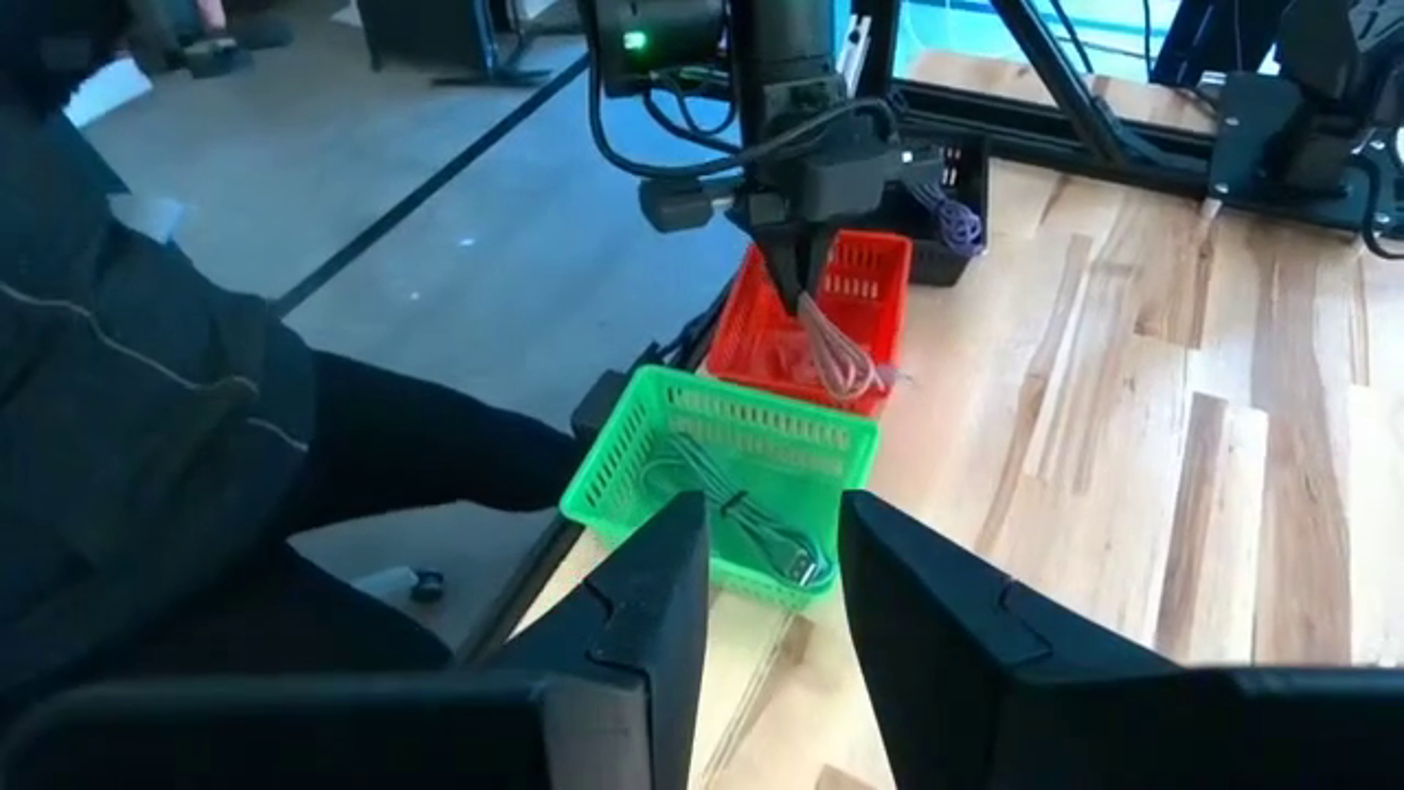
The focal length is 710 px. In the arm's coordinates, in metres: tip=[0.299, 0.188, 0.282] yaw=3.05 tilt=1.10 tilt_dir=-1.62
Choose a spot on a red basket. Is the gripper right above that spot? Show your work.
Red basket: pixel (757, 358)
Going straight down, the gripper lands: below the picture
Gap right in the picture ≈ -0.007 m
Gap up in the picture ≈ 0.313 m
Picture right, in the arm's axes = (cos(yaw), sin(yaw)) = (cos(3.05), sin(3.05)) = (-0.996, 0.091)
Picture up, in the arm's axes = (-sin(yaw), cos(yaw)) = (-0.091, -0.996)
Move = gap right × picture right + gap up × picture up = -0.007 × (-0.996, 0.091) + 0.313 × (-0.091, -0.996) = (-0.022, -0.312) m
New position = tip + move = (0.299, 0.188) + (-0.022, -0.312) = (0.277, -0.124) m
Length of the move = √((-0.022)² + (-0.312)²) = 0.313 m
Lined up (within 0.02 m)? 0.313 ≥ 0.02, so no
